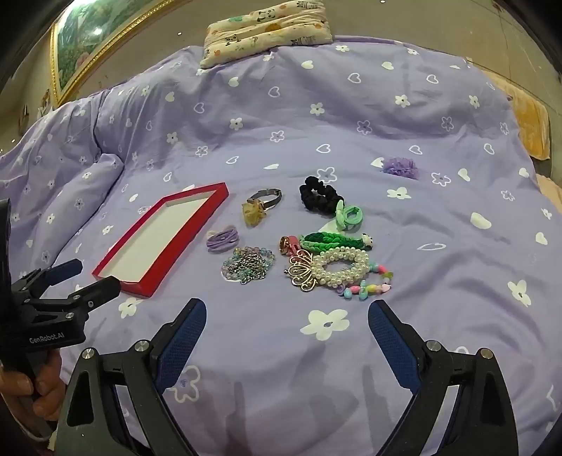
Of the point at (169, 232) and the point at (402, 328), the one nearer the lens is the point at (402, 328).
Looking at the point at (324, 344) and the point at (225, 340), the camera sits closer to the point at (324, 344).
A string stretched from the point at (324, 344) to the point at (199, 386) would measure 11 centimetres.
